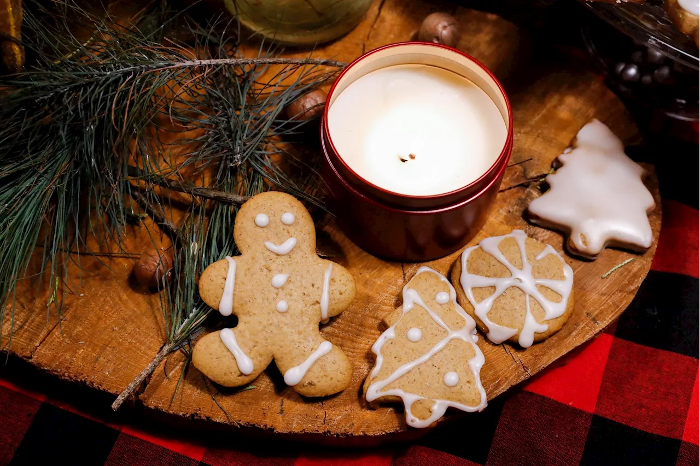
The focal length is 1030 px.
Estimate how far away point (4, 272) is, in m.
0.435
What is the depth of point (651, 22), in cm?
42.5
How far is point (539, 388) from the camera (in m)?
0.472
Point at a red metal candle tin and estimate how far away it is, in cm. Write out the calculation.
Location: (409, 212)
Edges: (398, 258), (434, 44)
Size in pixels = √((434 - 398)² + (258 - 44)²) = 217 px
True size ≈ 9.1 cm
Distance from the camera = focal length × true size / size in pixels = 1030 × 9.1 / 217 = 43.2 cm
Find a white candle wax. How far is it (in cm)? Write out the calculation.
Location: (416, 129)
Edges: (328, 120), (505, 139)
Size in pixels = √((505 - 328)² + (139 - 120)²) = 178 px
True size ≈ 7.7 cm
Distance from the camera = focal length × true size / size in pixels = 1030 × 7.7 / 178 = 44.6 cm
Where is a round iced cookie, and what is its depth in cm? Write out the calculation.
Location: (515, 288)
Edges: (458, 260), (570, 316)
Size in pixels = √((570 - 458)² + (316 - 260)²) = 125 px
True size ≈ 5.3 cm
Distance from the camera = focal length × true size / size in pixels = 1030 × 5.3 / 125 = 43.7 cm
